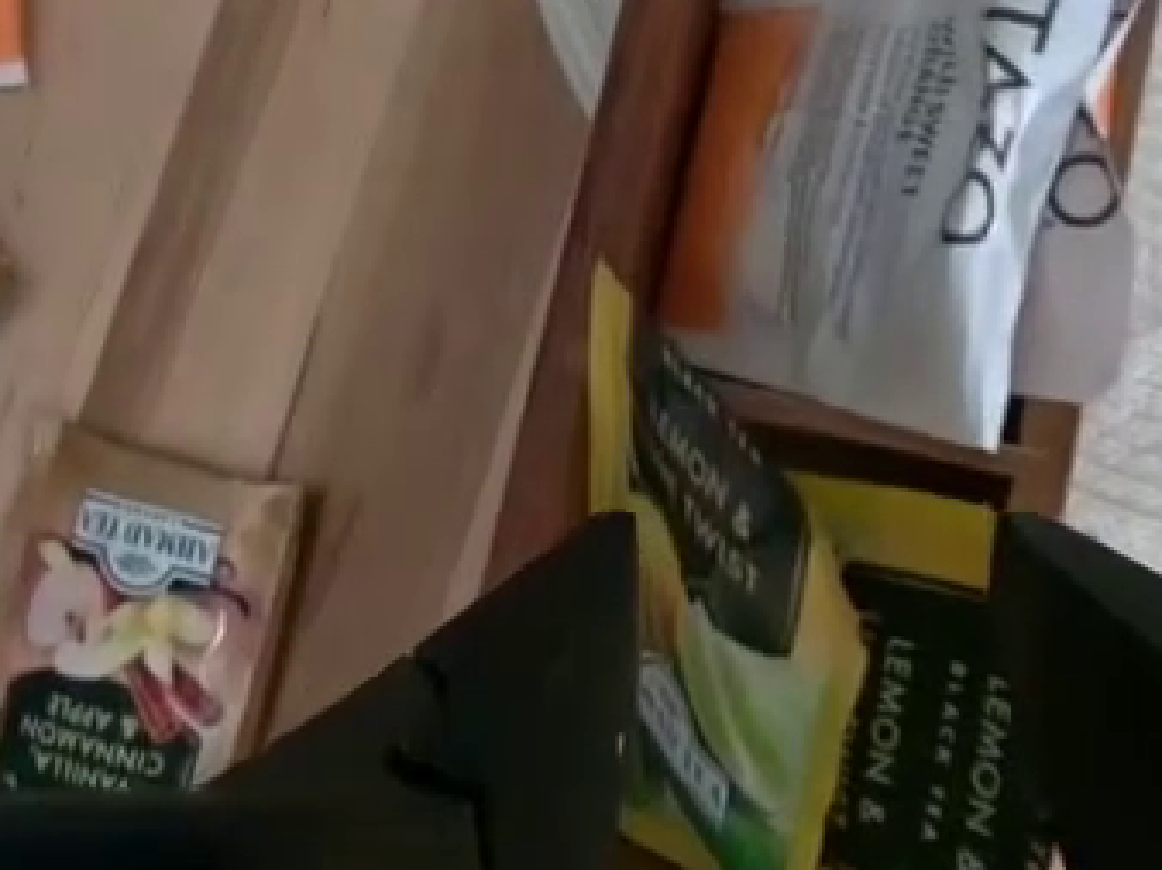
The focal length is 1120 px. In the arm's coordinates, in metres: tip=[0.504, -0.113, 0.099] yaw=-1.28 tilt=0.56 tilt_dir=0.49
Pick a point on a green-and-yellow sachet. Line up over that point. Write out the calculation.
Green-and-yellow sachet: pixel (727, 617)
Spot straight below the gripper: (843, 559)
Error right in the image ≈ -0.016 m
Error up in the image ≈ -0.007 m
Image right, in the arm's axes = (cos(yaw), sin(yaw)) = (cos(-1.28), sin(-1.28)) = (0.287, -0.958)
Image up, in the arm's axes = (-sin(yaw), cos(yaw)) = (0.958, 0.287)
Move = error right · image right + error up · image up = -0.016 · (0.287, -0.958) + (-0.007) · (0.958, 0.287) = (-0.011, 0.013) m
Target = tip + move = (0.504, -0.113) + (-0.011, 0.013) = (0.493, -0.100) m
Distance to move = √((-0.011)² + 0.013²) = 0.017 m
Lined up to begin with (within 0.02 m)? 0.017 < 0.02, so yes
